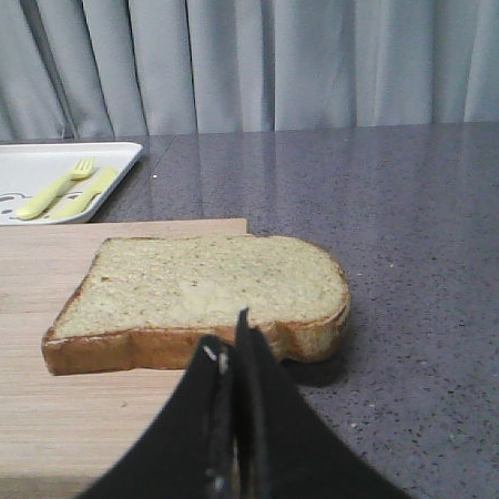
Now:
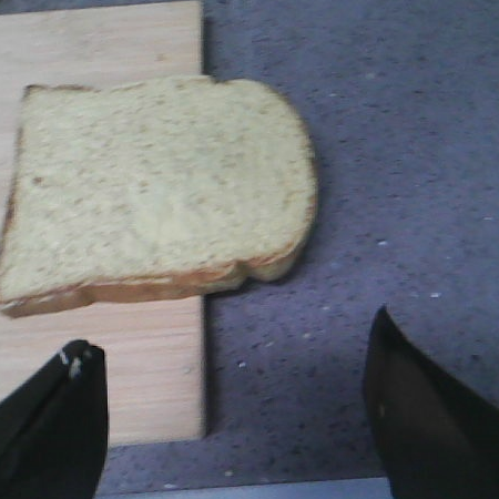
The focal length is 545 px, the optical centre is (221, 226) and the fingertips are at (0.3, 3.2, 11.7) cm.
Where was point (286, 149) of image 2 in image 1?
[319, 269]
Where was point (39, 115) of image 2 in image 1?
[114, 250]
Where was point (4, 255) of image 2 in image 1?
[65, 314]
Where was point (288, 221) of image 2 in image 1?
[324, 304]
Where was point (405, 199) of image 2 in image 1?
[439, 335]
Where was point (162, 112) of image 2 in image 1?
[213, 249]
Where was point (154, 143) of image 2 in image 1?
[206, 263]
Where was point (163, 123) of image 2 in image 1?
[214, 254]
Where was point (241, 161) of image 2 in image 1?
[279, 273]
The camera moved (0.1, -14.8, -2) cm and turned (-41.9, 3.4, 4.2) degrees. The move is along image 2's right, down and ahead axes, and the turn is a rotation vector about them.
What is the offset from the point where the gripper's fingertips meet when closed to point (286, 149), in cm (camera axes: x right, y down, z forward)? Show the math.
Same point in image 1: (319, 269)
Lens distortion: small
Corrected for the turn = (319, 269) rotated by (41.9, -3.4, -4.2) degrees = (291, -197)
Disparity in y = -197 - 149 = -346 px
Pixels from centre = -197 - 226 = -423 px
Depth = (focal length × move down - pixels from centre × move ahead) / disparity = (545 × (-14.8) - (-423) × (-2)) / (-346) = (-8066 - 846) / (-346) = -8912 / (-346) = 25.8 cm
Right of the camera = (x - centre x) × depth / focal length = (286 - 221) × 25.8 / 545 = 3.1 cm
Down from the camera = (y - centre y) × depth / focal length = (149 - 226) × 25.8 / 545 = -3.6 cm
From the fingertips = (right, down, depth) - fingertips = (3.1, -3.6, 25.8) - (0.3, 3.2, 11.7) = (2.8, -6.8, 14.1) cm
Between the fingers? no
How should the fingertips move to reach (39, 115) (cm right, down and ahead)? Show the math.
Same point in image 1: (114, 250)
Lens distortion: small
Corrected for the turn = (114, 250) rotated by (41.9, -3.4, -4.2) degrees = (27, -211)
Disparity in y = -211 - 115 = -326 px
Pixels from centre = -211 - 226 = -437 px
Depth = (focal length × move down - pixels from centre × move ahead) / disparity = (545 × (-14.8) - (-437) × (-2)) / (-326) = (-8066 - 874) / (-326) = -8940 / (-326) = 27.4 cm
Right of the camera = (x - centre x) × depth / focal length = (39 - 221) × 27.4 / 545 = -9.2 cm
Down from the camera = (y - centre y) × depth / focal length = (115 - 226) × 27.4 / 545 = -5.6 cm
From the fingertips = (right, down, depth) - fingertips = (-9.2, -5.6, 27.4) - (0.3, 3.2, 11.7) = (-9.5, -8.8, 15.7) cm
Between the fingers? no
